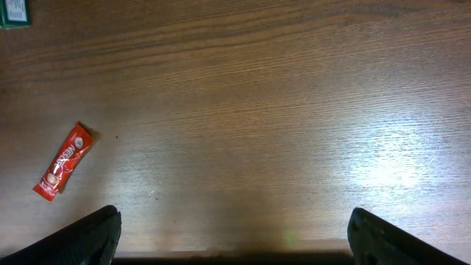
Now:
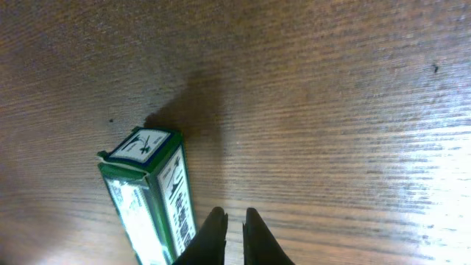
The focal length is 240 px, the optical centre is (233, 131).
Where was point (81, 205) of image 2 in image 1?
[35, 68]
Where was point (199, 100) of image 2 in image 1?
out of view
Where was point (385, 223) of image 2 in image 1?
[198, 28]
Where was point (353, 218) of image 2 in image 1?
[185, 29]
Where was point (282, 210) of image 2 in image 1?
[156, 33]
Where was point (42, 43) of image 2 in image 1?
out of view
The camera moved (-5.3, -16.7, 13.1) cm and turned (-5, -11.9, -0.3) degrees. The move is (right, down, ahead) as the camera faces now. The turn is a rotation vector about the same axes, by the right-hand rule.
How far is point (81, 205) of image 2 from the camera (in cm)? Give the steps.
Match in image 1: (35, 68)
Lens distortion: small
Without the rotation = (35, 68) rotated by (5, 11.9, 0.3) degrees = (104, 54)
Shift in y = 54 - 205 = -151 px
Pixels from centre = 54 - 131 = -77 px
Depth = (focal length × move down - pixels from centre × move ahead) / shift = (240 × (-16.7) - (-77) × 13.1) / (-151) = (-4008 - (-1008.7)) / (-151) = -2999.3 / (-151) = 19.9 cm
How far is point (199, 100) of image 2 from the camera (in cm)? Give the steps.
Match in image 1: out of view, so can't triangulate
Depth ≈ 10.5 cm
